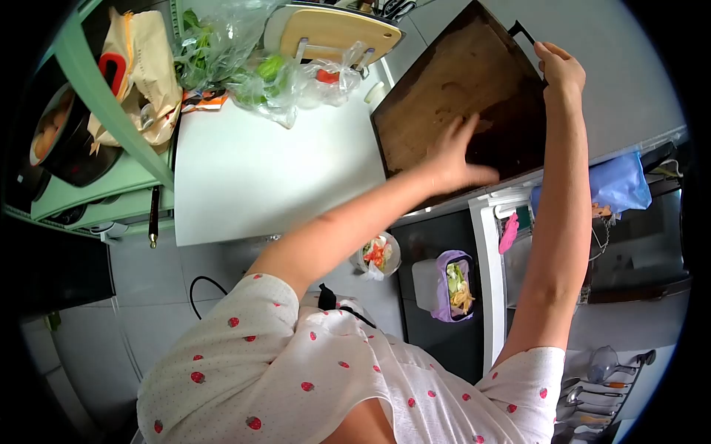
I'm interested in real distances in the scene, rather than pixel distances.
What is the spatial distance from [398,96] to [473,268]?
2.243 ft

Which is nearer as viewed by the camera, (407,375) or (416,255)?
(407,375)

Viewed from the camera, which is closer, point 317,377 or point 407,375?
point 317,377

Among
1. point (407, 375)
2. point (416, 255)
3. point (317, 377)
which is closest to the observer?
point (317, 377)

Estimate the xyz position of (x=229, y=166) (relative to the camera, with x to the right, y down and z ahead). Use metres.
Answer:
(-0.266, -0.117, 0.437)

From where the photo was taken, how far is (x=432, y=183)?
0.26 meters

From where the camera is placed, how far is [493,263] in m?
0.72

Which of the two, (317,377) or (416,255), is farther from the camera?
(416,255)

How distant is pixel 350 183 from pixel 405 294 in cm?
98.5

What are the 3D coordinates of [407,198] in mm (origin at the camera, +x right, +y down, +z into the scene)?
(67, -25, 268)

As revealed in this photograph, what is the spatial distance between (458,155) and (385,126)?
32.1cm

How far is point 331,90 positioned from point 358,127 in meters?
0.14

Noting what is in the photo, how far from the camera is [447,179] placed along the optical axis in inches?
10.39

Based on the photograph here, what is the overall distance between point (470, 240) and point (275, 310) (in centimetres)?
80.3

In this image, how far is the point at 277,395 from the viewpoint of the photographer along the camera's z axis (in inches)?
4.59

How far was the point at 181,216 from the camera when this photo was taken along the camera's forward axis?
383mm

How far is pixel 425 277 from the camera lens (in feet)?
2.84

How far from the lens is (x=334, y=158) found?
548 mm

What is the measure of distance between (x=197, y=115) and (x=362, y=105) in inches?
17.68

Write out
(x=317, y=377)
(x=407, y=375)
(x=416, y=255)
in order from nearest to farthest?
(x=317, y=377) → (x=407, y=375) → (x=416, y=255)

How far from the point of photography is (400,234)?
1.32m

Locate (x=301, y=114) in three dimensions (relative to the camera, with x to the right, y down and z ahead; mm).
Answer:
(-127, -270, 527)

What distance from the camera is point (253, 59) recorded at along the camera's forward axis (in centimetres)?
38.9
